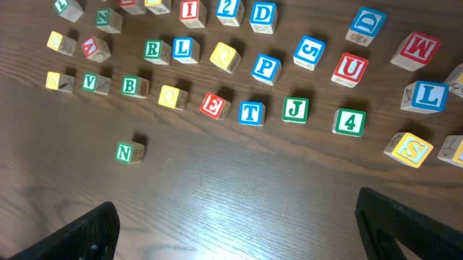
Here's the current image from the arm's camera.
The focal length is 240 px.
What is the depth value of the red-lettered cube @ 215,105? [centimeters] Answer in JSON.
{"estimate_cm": 33}
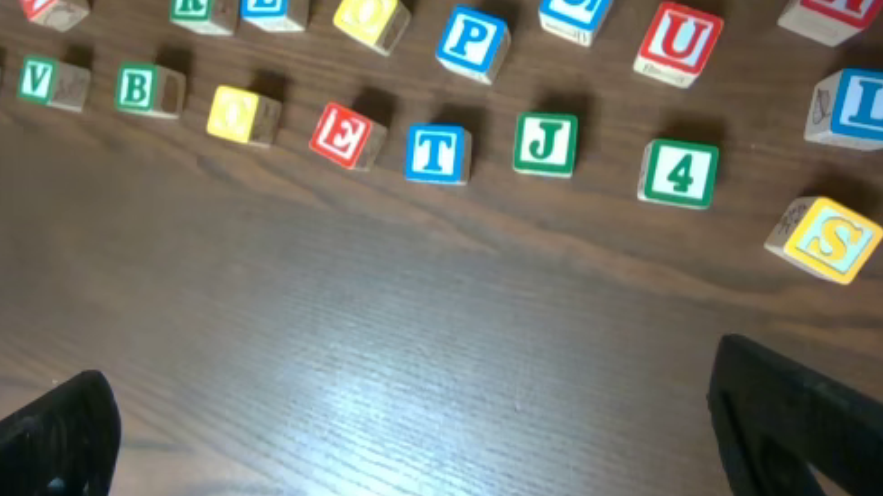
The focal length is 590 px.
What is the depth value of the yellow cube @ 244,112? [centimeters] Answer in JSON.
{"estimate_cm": 35}
